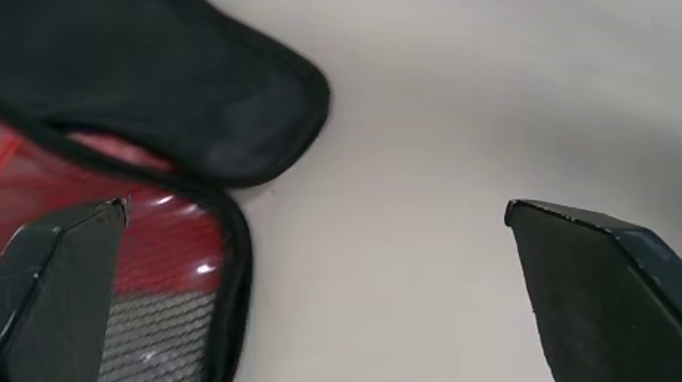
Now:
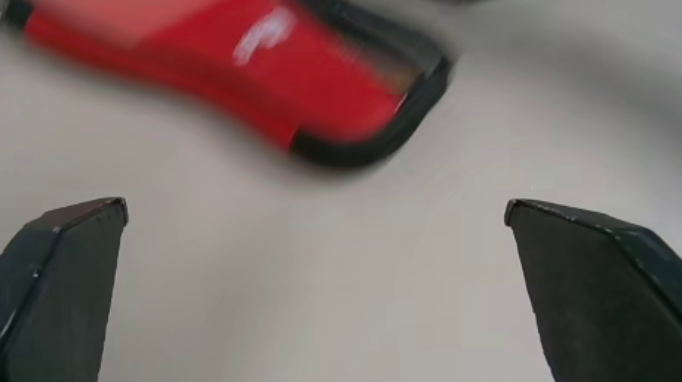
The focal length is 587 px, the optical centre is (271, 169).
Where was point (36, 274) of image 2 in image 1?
on the gripper
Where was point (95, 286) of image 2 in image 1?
on the gripper
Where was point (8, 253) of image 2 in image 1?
on the gripper
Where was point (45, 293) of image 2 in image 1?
on the gripper
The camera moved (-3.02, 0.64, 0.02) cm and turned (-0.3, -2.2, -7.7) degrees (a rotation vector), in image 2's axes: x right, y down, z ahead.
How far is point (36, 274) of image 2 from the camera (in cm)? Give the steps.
Match in image 1: it moves with the camera, so can't triangulate
Estimated depth ≈ 6.8 cm
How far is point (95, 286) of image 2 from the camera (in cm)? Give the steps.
Match in image 1: it moves with the camera, so can't triangulate
Estimated depth ≈ 8.6 cm
